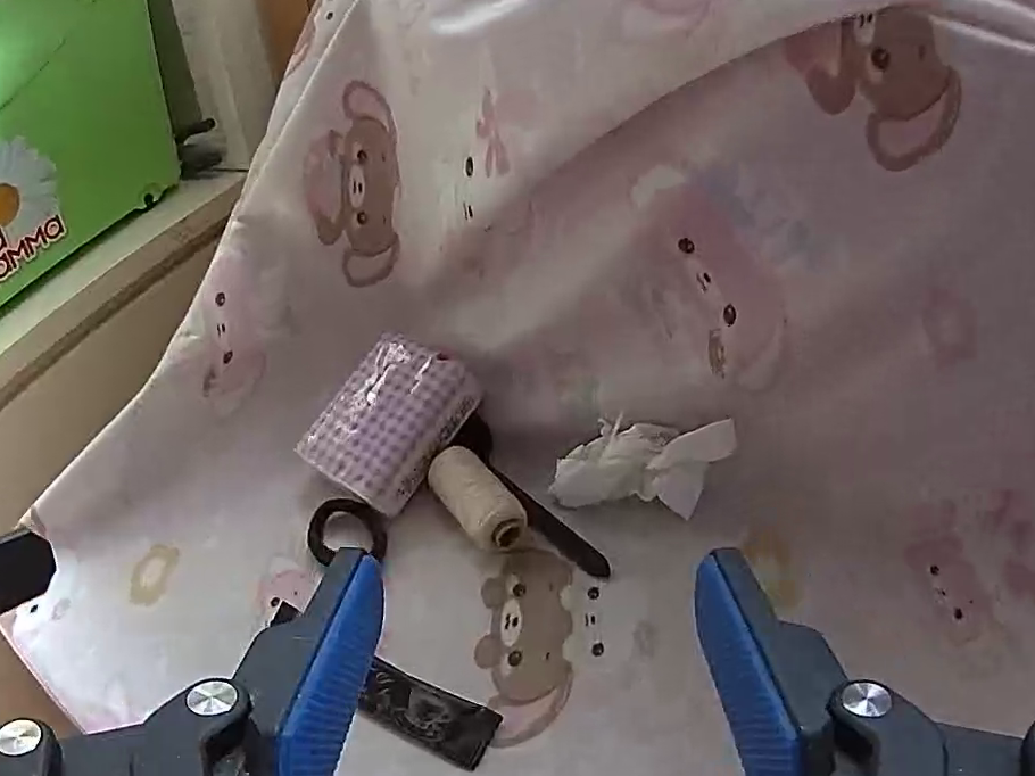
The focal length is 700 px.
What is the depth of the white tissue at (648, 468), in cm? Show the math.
Real span ≈ 6.0 cm
Edges: (556, 468), (705, 468)
Span in pixels = 705 - 556 = 149 px
Distance from the camera = focal length * real span / span in pixels = 700 * 6.0 / 149 = 28.2 cm
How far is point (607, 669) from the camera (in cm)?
23.1
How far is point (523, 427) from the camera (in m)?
0.31
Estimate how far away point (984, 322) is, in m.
0.19
